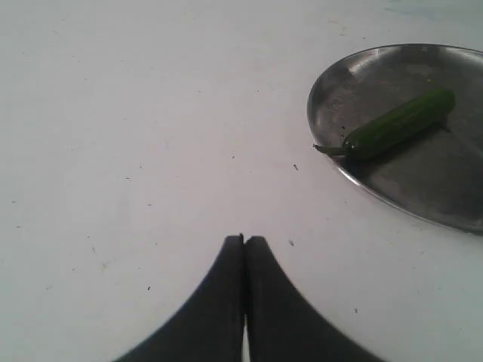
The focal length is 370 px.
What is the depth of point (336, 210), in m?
0.269
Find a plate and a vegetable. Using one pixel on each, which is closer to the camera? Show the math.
Plate: pixel (423, 188), depth ~ 28.0 cm
Vegetable: pixel (396, 124), depth ~ 30.8 cm
Depths: 28.0 < 30.8
Closer: plate
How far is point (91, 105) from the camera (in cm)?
37.9
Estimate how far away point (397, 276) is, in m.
0.230
